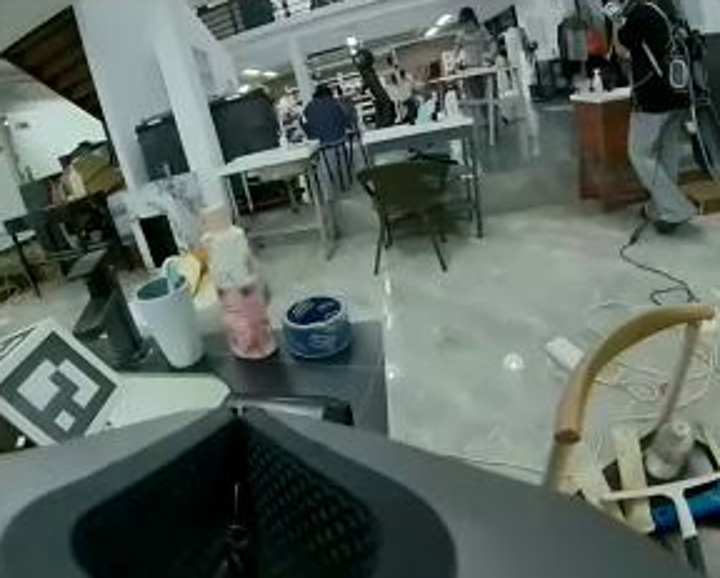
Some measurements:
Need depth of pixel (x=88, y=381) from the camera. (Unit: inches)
7.0in
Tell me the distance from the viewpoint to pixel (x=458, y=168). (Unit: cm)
260.7cm
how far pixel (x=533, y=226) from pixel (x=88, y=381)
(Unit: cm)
278.8cm
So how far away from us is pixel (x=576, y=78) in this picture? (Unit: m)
5.667m
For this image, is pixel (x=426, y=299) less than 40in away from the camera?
no
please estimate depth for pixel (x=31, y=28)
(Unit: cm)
212.1cm
